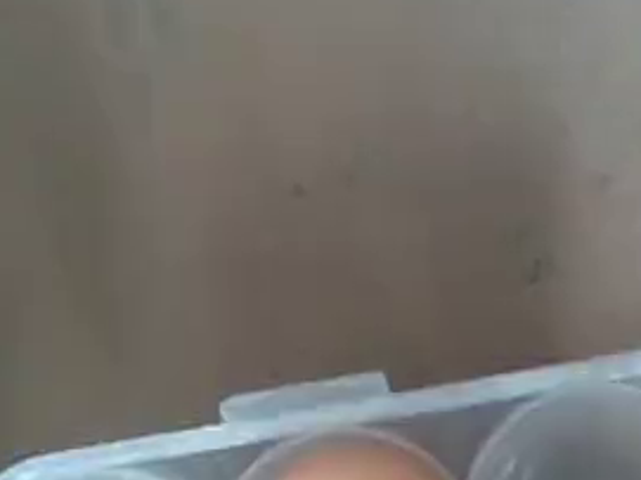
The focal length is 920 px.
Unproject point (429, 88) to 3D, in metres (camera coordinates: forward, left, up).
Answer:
(0.187, -0.023, 0.031)

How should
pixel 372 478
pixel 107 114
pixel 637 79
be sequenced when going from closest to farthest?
pixel 372 478
pixel 637 79
pixel 107 114

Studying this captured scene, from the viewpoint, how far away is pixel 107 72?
201mm

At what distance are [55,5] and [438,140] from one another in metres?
0.085

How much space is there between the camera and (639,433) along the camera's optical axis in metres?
0.160

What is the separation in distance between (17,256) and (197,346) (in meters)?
0.044

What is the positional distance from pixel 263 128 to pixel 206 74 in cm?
1.6

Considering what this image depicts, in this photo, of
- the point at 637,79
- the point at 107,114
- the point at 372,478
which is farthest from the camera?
the point at 107,114

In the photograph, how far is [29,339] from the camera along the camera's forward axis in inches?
8.21

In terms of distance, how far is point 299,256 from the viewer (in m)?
0.195

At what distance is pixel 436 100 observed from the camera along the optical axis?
0.615 feet

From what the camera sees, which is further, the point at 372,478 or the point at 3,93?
the point at 3,93

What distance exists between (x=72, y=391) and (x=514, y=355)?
97 mm

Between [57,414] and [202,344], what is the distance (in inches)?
1.46

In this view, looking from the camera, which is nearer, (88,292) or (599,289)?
(599,289)

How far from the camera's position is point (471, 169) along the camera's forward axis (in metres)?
0.187

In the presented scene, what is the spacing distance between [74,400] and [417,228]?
0.085 meters

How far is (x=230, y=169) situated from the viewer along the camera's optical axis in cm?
19.7

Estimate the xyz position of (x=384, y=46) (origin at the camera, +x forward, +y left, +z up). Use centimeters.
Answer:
(18.9, -1.3, 3.9)

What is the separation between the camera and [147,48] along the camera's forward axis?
19.9 centimetres

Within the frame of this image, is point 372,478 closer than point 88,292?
Yes

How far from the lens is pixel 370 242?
0.192m

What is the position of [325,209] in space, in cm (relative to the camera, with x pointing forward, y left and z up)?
(19.3, -0.1, 0.6)
